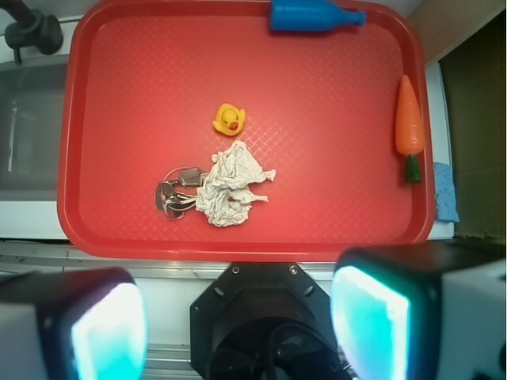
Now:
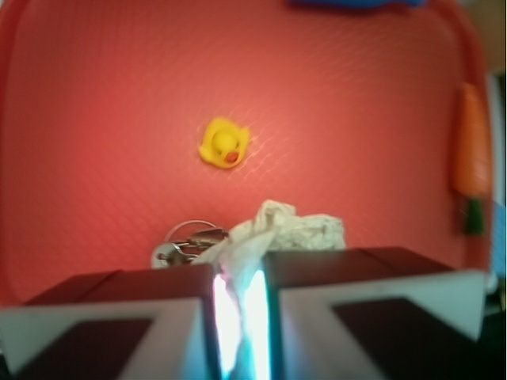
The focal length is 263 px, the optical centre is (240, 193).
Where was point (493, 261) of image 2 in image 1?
[439, 206]
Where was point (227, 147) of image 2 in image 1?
[230, 119]
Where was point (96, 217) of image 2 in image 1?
[145, 168]
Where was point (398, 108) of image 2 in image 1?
[350, 96]
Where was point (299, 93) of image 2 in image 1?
[279, 87]
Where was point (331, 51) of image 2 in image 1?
[301, 60]
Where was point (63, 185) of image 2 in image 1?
[125, 148]
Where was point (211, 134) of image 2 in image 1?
[221, 112]
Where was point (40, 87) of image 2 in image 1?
[110, 86]
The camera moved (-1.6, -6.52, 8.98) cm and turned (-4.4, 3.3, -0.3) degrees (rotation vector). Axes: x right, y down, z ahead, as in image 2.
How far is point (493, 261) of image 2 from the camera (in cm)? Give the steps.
In image 1: (439, 206)
Lens distortion: too large to triangulate
Estimated depth: about 20.8 cm
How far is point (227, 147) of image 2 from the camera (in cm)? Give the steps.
In image 1: (230, 119)
Lens distortion: small
With the camera's turn undone = (230, 119) rotated by (4.4, -3.3, 0.3) degrees = (215, 96)
Disparity in y = 96 - 147 = -51 px
Pixels from centre = 96 - 193 = -97 px
Depth = (focal length * move down - pixels from centre * move ahead) / disparity = (263 * (-6.52) - (-97) * 8.98) / (-51) = (-1714.76 - (-871.06)) / (-51) = -843.7 / (-51) = 16.5 cm
